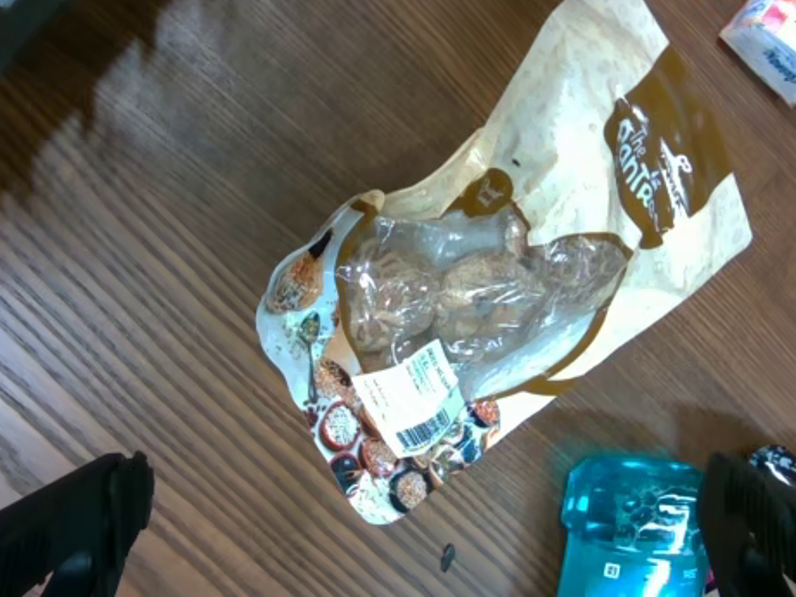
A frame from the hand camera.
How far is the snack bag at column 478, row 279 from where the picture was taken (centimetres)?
Somewhere near 21.7 centimetres.

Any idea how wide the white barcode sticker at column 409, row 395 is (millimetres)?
37 millimetres wide.

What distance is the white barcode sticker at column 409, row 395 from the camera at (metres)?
0.222 metres or so.

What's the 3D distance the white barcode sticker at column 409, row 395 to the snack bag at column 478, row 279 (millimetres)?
They're about 53 millimetres apart.

